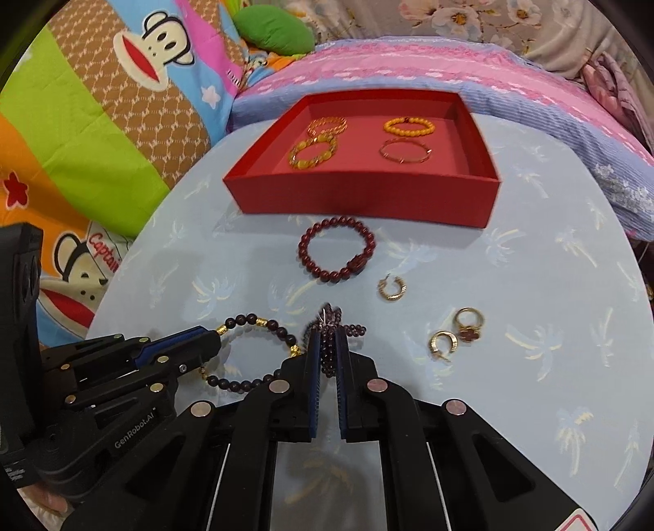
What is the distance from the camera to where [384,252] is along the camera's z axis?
0.195 m

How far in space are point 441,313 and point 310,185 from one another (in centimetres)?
14.2

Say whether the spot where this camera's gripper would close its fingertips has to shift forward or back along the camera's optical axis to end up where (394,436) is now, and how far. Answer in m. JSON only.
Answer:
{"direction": "back", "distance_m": 0.077}

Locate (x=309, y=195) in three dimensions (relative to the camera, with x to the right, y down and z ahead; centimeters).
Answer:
(-1.7, -6.8, 21.2)

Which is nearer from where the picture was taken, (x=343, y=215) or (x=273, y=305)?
(x=273, y=305)

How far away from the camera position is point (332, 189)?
198 mm

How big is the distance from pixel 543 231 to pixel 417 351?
6.61 inches

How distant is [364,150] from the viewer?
28.2 centimetres

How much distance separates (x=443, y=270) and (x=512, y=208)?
0.362ft

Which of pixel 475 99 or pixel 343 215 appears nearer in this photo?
pixel 343 215

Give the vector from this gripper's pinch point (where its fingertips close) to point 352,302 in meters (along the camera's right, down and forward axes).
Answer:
(0.016, -0.017, 0.049)

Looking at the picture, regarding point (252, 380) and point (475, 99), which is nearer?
point (252, 380)

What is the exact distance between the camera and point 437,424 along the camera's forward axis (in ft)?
0.197

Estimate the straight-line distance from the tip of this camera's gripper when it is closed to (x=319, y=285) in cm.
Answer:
6.9

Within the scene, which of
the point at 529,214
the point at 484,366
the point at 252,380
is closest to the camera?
the point at 484,366

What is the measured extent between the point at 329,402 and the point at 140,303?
0.231 meters

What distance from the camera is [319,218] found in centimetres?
23.0

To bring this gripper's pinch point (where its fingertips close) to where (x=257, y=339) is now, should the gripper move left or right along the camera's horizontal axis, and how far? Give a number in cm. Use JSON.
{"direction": "left", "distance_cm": 5.3}

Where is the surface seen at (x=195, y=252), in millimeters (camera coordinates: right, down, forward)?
(-144, -24, 247)

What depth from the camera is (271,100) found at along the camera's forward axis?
436 mm

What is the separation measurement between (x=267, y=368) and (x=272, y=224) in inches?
5.40

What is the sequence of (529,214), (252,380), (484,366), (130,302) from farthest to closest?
(130,302) → (529,214) → (252,380) → (484,366)

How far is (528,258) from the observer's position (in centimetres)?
16.0

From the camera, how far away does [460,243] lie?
0.183 m

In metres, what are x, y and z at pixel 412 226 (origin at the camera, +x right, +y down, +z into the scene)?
(0.071, -0.041, 0.202)

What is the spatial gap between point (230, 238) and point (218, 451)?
22.0cm

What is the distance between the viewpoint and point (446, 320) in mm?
155
